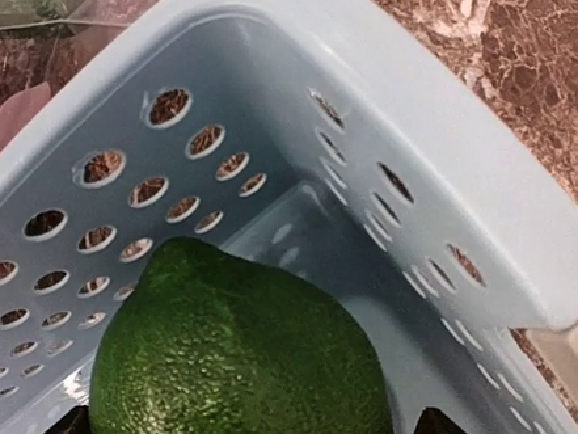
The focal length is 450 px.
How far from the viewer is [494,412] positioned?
11.0 centimetres

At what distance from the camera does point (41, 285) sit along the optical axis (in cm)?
8.6

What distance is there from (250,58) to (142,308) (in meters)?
0.048

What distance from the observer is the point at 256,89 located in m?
0.075

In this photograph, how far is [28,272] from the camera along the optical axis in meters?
0.076

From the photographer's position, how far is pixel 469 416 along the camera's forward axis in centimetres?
11.3

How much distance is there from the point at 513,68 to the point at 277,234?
0.093 m

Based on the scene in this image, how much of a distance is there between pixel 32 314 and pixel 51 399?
2.74 inches

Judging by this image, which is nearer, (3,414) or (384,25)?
(384,25)

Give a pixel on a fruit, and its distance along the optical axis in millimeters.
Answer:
[241, 391], 68 millimeters

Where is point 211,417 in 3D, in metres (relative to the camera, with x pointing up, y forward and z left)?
(-0.032, 0.067, 0.012)

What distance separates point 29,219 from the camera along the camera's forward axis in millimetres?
65

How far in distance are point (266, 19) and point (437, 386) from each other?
0.106 m

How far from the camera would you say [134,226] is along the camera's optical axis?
0.295ft

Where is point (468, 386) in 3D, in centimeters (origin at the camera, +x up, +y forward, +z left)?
(-4.7, 11.3, -5.1)

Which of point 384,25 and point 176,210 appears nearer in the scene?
point 384,25

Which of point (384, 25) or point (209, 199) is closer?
point (384, 25)

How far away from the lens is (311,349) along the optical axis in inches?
3.03
